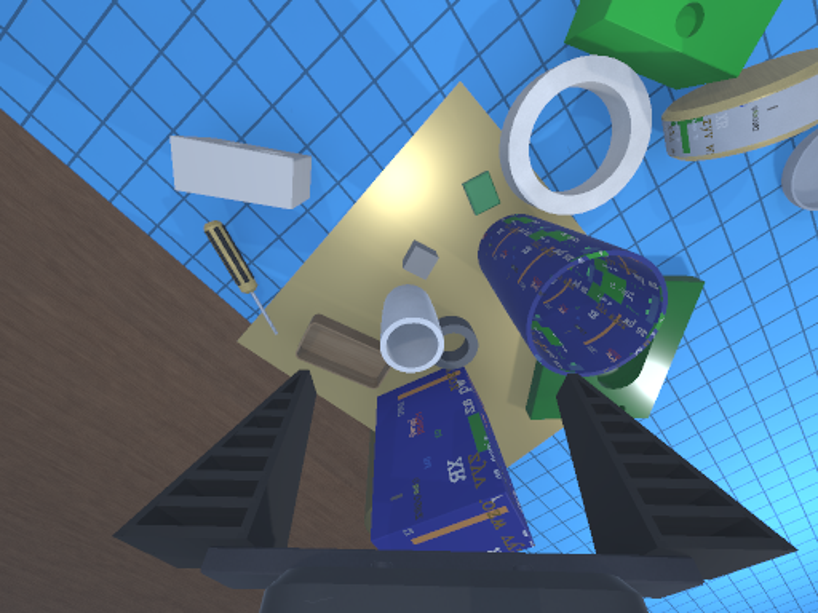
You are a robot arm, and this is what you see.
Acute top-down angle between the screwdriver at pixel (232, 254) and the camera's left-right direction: 71 degrees
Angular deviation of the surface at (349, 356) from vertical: 89 degrees
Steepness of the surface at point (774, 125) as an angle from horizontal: 22 degrees
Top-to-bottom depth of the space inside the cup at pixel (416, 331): 0.07 m
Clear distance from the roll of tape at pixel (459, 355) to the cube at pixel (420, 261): 0.05 m
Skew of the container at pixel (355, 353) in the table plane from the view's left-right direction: 29 degrees
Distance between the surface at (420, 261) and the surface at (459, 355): 0.11 m
